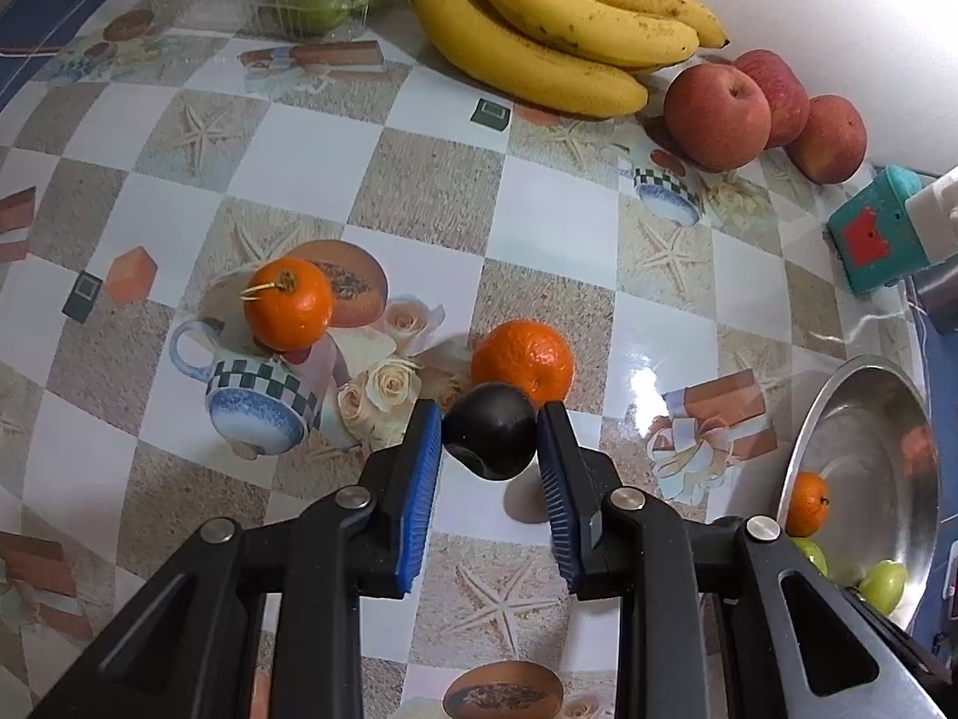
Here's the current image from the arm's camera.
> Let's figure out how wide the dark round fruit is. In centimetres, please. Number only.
2.8
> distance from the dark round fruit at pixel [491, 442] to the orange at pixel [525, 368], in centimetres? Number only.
4.6
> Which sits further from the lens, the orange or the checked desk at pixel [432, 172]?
checked desk
